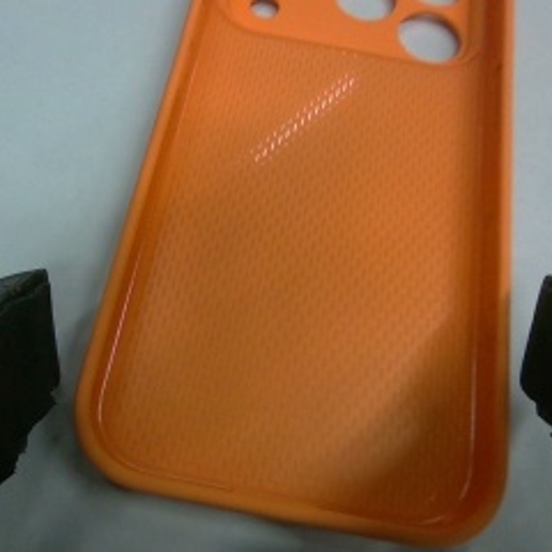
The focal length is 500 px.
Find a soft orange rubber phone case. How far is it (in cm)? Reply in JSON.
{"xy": [293, 389], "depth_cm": 9.7}
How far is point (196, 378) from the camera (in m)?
0.096
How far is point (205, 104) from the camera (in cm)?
11.7
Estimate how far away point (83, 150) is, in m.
0.115
